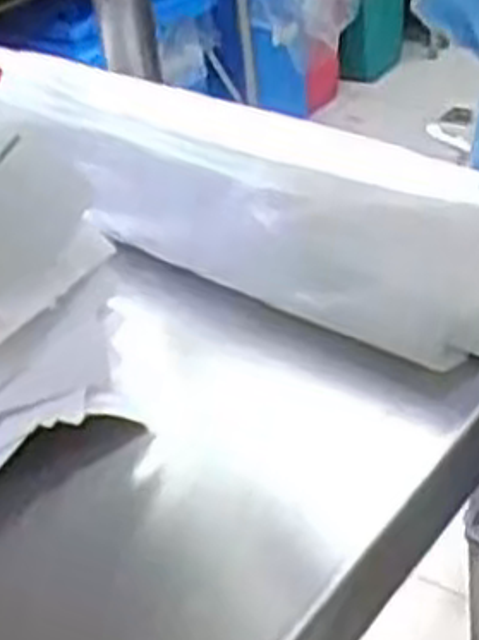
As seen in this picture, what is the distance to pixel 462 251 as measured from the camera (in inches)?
14.85

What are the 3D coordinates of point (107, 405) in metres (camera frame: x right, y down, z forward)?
(-0.041, 0.027, 0.376)

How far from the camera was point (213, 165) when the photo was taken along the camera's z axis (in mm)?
437

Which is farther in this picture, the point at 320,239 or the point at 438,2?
the point at 438,2

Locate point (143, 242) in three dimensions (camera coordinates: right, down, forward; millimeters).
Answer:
(-37, -30, 465)

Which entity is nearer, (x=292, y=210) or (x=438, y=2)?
(x=292, y=210)

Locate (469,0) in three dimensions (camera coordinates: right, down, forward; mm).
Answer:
(88, -122, 458)

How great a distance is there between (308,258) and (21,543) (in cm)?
13.3

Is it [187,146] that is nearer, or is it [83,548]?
[83,548]

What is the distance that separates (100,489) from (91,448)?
0.046 ft

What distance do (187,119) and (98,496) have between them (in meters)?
0.161

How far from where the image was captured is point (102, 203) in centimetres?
48.0

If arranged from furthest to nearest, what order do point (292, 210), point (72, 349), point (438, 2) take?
point (438, 2) > point (292, 210) > point (72, 349)

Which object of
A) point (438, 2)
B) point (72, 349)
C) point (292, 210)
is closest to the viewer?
point (72, 349)

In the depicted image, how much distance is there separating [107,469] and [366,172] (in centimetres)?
12.9

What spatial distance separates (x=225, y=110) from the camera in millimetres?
460

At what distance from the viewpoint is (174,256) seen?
45.2 cm

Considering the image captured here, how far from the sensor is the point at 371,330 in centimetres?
40.1

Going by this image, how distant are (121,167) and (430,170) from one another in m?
0.128

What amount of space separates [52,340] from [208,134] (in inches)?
4.91

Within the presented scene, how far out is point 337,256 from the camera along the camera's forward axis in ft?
1.302

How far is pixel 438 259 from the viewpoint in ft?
1.247

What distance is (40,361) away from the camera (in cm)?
35.8
